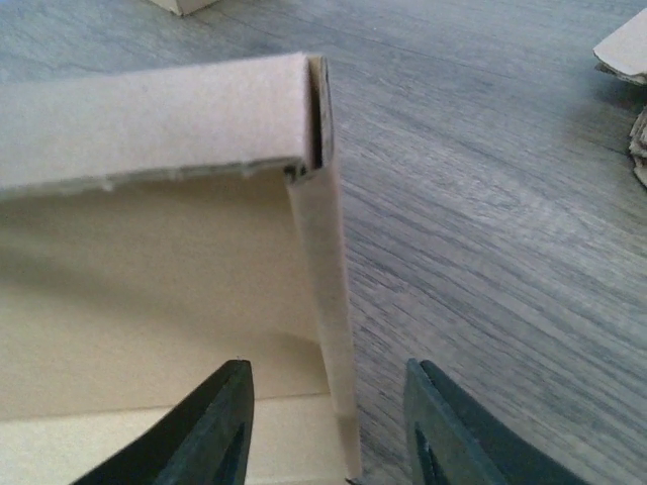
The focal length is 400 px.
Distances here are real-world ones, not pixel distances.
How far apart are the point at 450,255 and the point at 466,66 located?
165mm

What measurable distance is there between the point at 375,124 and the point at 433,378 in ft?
0.653

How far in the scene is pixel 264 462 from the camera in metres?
0.144

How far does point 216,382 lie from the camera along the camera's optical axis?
0.260 feet

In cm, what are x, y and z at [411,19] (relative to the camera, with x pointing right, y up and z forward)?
(7.5, 18.6, 32.6)

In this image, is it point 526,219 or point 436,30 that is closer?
point 526,219

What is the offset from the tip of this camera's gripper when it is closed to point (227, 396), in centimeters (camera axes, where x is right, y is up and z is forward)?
(-2.0, 0.4, -1.7)

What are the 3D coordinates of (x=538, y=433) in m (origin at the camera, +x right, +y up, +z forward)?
(0.079, -0.069, 0.141)

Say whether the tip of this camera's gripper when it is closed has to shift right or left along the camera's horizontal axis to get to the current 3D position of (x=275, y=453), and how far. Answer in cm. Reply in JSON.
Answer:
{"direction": "left", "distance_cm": 1.9}

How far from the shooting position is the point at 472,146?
0.231 metres

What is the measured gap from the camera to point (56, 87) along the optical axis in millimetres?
59

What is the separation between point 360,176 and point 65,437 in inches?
7.08

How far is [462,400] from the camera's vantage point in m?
0.072

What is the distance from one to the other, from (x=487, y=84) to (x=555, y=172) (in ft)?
0.285

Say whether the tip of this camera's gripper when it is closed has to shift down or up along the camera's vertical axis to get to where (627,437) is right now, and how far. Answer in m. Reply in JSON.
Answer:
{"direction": "down", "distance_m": 0.034}

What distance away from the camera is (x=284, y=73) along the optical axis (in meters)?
0.056

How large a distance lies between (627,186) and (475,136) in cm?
8.2

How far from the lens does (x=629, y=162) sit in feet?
0.698

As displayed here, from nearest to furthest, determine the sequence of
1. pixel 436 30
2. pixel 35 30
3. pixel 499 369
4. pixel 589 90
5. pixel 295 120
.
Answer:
pixel 295 120, pixel 499 369, pixel 589 90, pixel 436 30, pixel 35 30

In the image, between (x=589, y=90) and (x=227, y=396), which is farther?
(x=589, y=90)

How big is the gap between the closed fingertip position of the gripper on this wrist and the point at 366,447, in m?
0.066

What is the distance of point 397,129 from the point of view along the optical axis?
24.6cm

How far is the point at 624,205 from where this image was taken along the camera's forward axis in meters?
0.196

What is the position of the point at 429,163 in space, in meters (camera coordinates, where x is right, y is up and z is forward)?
(0.062, 0.046, 0.227)

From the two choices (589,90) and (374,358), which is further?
(589,90)

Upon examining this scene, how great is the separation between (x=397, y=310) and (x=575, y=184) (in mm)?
122

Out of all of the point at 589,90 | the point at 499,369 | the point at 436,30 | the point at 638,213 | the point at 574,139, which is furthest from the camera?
the point at 436,30
